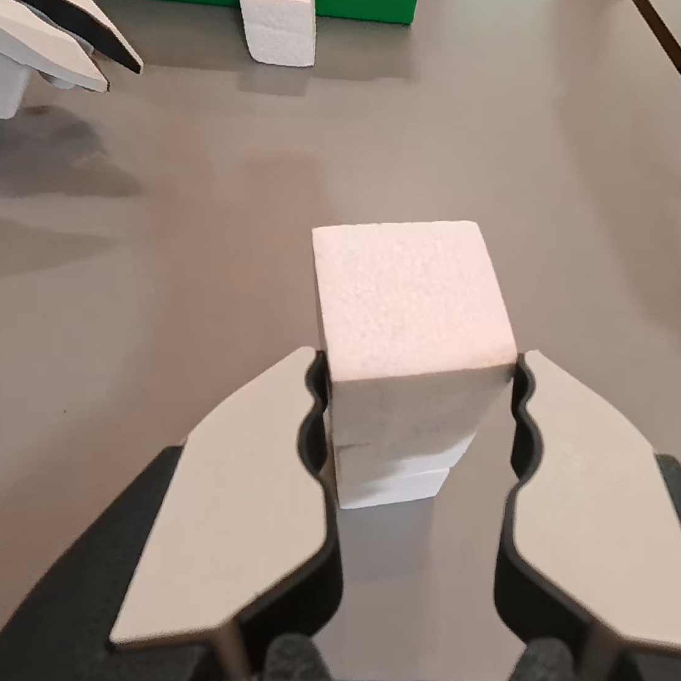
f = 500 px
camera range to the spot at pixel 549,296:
312mm
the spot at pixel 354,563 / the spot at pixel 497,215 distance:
251mm
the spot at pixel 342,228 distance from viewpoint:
144mm
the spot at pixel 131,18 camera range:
448mm
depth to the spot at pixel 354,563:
231mm
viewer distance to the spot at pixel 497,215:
348mm
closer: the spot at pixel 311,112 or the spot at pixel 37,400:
The spot at pixel 37,400
